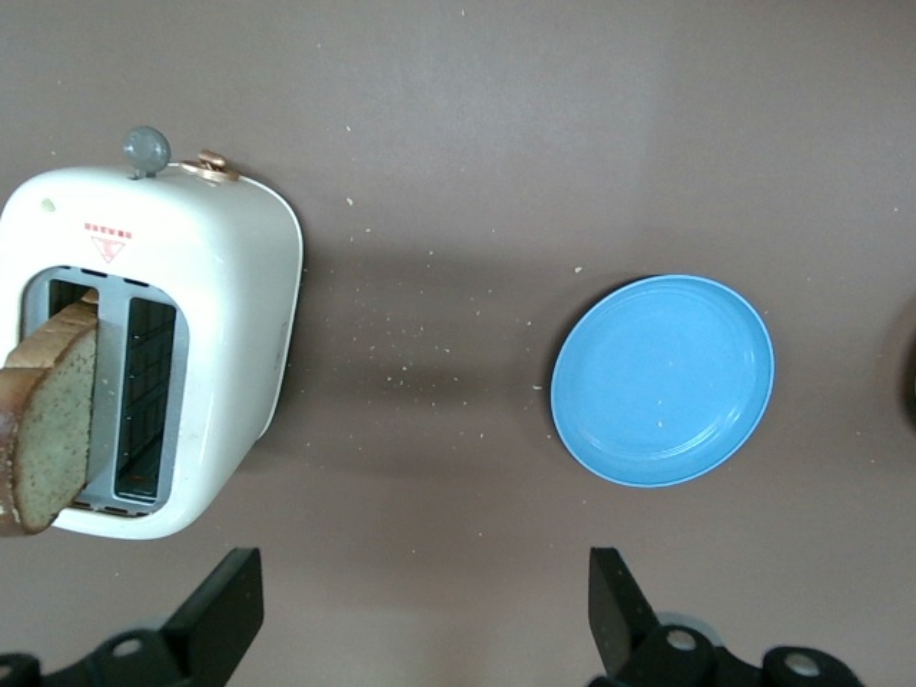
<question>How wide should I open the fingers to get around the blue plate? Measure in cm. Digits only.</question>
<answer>19.9</answer>
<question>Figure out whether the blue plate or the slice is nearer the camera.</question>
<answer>slice</answer>
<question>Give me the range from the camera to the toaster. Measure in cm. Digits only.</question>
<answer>29.3</answer>
